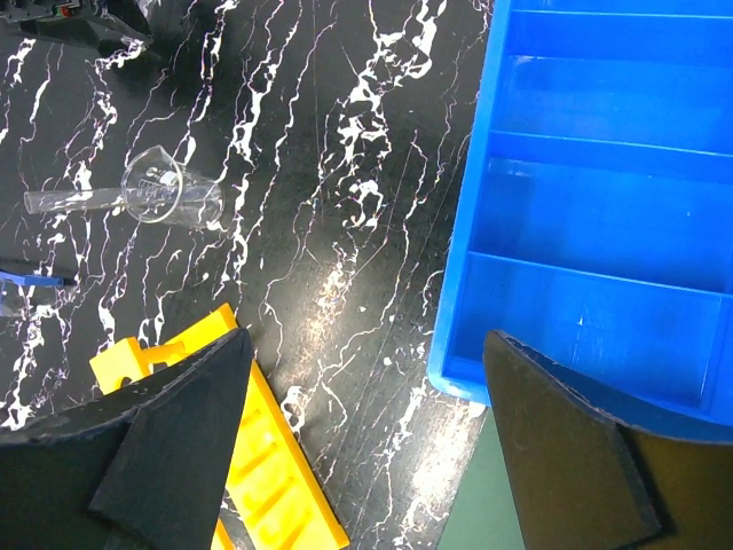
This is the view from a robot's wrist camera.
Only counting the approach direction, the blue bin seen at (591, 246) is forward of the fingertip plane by 15.4 cm.
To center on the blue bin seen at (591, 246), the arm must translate right.
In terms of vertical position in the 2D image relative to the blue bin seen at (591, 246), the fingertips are further down.
